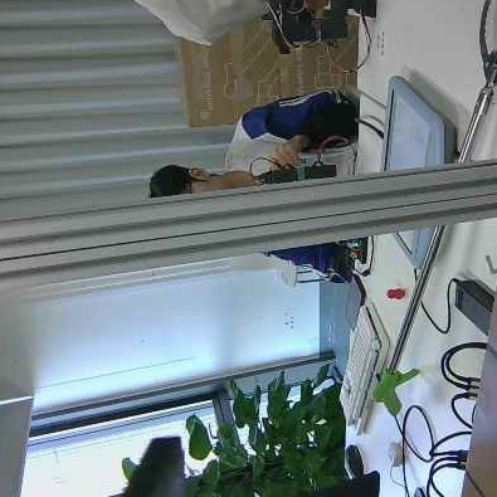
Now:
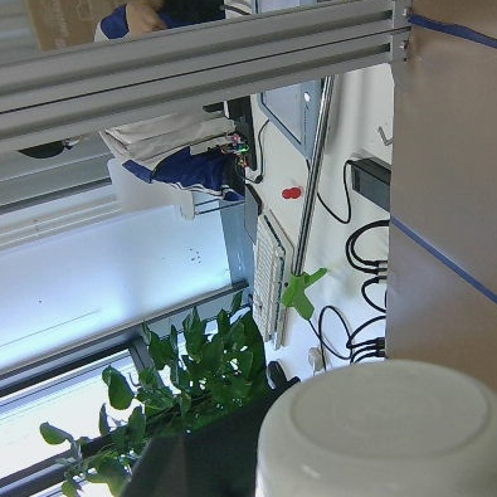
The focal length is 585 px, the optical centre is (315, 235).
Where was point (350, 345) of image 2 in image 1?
[433, 452]
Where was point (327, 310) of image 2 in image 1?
[414, 409]
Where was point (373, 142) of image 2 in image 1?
[479, 267]
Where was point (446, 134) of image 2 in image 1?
out of view
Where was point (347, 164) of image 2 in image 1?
[453, 281]
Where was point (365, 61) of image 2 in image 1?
[483, 214]
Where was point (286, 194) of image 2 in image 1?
[390, 293]
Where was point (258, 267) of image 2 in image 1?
[353, 352]
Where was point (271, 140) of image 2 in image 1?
[383, 242]
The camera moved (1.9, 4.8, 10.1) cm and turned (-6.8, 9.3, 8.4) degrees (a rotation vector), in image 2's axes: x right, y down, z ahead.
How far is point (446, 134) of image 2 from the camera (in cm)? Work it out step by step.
Match in image 1: out of view, so can't triangulate
Estimated depth ≈ 57.8 cm
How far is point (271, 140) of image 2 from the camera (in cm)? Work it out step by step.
Match in image 1: (383, 242)
Lens distortion: small
Corrected for the turn = (383, 242) rotated by (6.8, -9.3, -8.4) degrees = (283, 170)
Parallax in y = 170 - 140 = 30 px
Pixels from centre = 170 - 235 = -65 px
Depth = (focal length × move down - pixels from centre × move ahead) / parallax = (585 × 4.8 - (-65) × 10.1) / 30 = (2808 - (-656.5)) / 30 = 3464.5 / 30 = 115.5 cm
